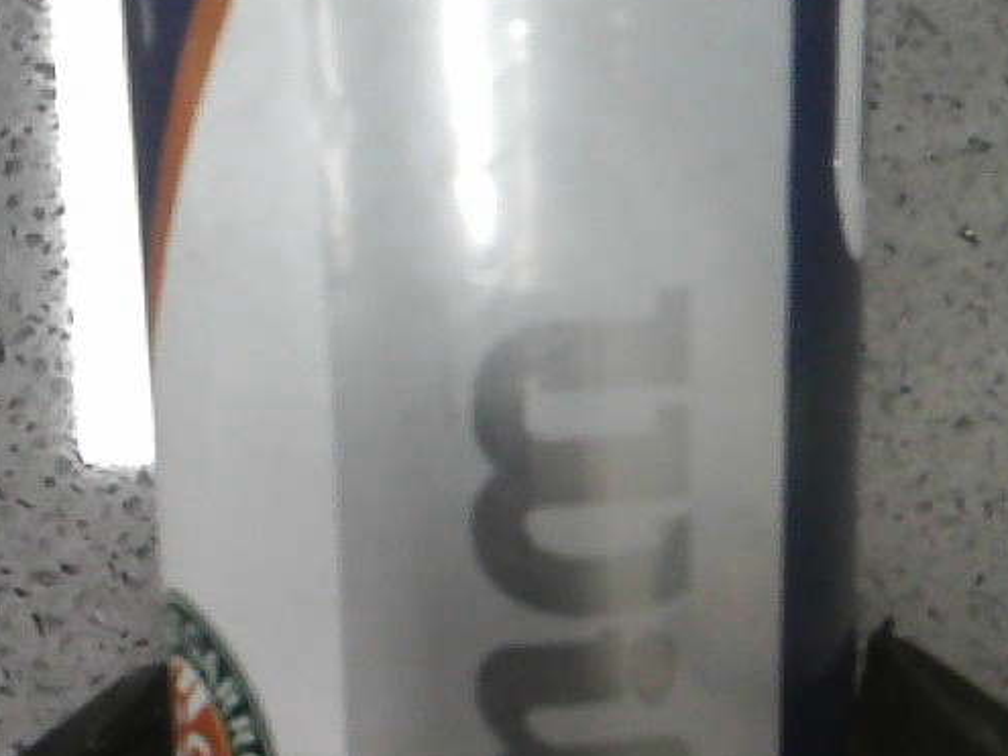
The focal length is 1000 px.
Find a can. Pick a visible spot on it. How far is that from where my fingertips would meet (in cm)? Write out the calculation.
Where the fingertips would meet: pixel (528, 726), depth ~ 11.7 cm
Can: pixel (501, 265), depth ~ 7.4 cm
Forward = object depth - fingertip depth = 7.4 - 11.7 = -4.3 cm
Right of the fingertips ~ -0.3 cm
Down from the fingertips ~ -4.6 cm
Distance = sqrt(forward**2 + right**2 + down**2) = sqrt((-4.3)**2 + (-0.3)**2 + (-4.6)**2) = 6.3 cm
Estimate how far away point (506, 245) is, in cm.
7.4
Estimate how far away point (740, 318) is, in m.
0.078
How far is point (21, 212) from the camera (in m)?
0.134
